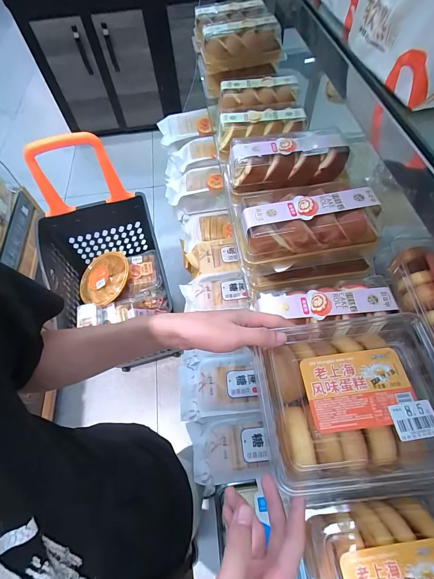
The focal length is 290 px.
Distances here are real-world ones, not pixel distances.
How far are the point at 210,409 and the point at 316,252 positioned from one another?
374 millimetres

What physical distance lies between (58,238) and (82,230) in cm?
9.5

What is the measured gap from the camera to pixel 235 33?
2.236 feet

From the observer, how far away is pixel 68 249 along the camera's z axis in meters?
1.10

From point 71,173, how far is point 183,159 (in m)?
1.09

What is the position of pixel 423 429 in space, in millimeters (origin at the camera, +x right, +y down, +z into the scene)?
(185, 125, 257)

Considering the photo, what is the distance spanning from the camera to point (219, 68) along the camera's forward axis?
0.72 m

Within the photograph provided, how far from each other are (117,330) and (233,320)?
5.14 inches

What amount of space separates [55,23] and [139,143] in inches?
28.15

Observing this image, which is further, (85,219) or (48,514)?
(85,219)

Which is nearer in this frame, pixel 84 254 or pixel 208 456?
pixel 208 456

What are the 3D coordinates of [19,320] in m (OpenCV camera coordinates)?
(-0.189, 0.029, 0.275)

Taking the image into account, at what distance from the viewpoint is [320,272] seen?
46.4 cm

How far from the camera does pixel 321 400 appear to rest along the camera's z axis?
0.903 feet

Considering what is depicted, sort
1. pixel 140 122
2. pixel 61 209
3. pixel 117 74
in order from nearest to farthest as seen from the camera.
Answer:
pixel 61 209 → pixel 117 74 → pixel 140 122

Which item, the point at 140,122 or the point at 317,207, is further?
the point at 140,122

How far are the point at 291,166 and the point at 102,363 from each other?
40.2 cm

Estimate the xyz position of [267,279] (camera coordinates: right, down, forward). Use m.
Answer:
(0.082, -0.017, 0.467)

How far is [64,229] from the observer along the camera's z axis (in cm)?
103.1

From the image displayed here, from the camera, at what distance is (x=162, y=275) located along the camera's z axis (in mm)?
1127

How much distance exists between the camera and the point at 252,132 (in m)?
0.61

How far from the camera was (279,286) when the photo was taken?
485 millimetres

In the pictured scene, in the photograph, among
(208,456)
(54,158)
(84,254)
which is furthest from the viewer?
(54,158)
